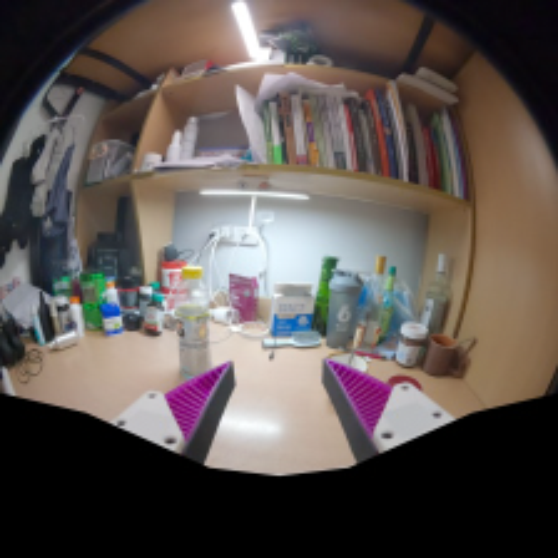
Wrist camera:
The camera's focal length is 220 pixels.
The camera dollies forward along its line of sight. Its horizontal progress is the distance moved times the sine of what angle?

79 degrees

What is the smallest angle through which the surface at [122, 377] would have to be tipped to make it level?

0 degrees

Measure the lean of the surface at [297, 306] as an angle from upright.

1 degree

